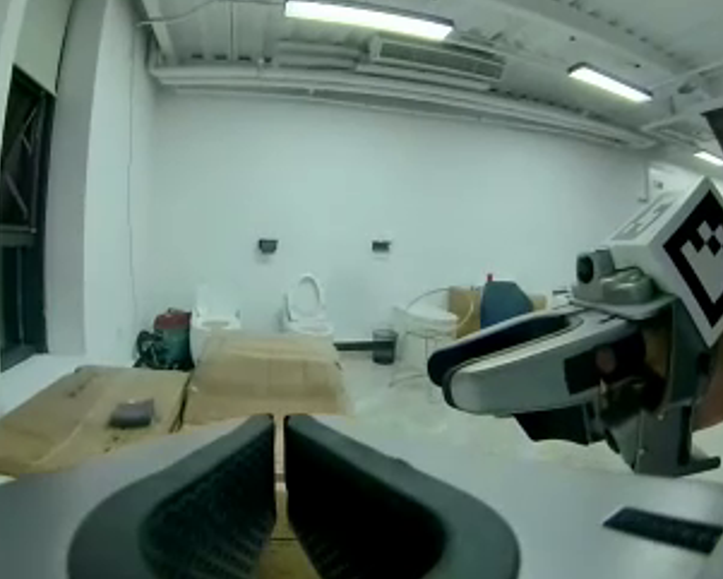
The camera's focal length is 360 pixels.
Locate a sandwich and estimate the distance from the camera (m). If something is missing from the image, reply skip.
skip
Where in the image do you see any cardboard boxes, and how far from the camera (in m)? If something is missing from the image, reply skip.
[270, 380], 1.25 m
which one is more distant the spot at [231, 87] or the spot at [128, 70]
the spot at [231, 87]
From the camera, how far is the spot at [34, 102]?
1.19 m
